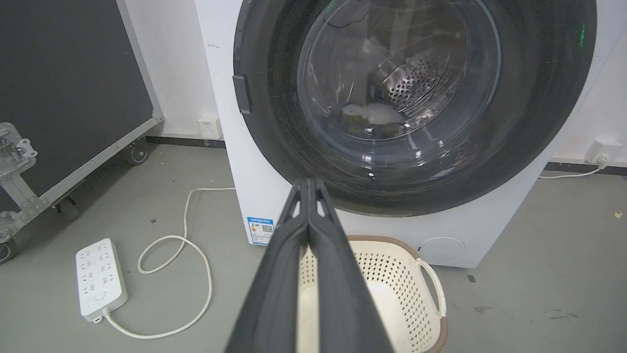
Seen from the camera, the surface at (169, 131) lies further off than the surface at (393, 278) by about 60.6 cm.
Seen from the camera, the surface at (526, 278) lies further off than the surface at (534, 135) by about 27.2 cm.
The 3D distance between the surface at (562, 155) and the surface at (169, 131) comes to 176.7 cm.
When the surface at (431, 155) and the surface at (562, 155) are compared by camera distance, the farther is the surface at (562, 155).
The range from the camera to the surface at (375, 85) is 42.1 cm.
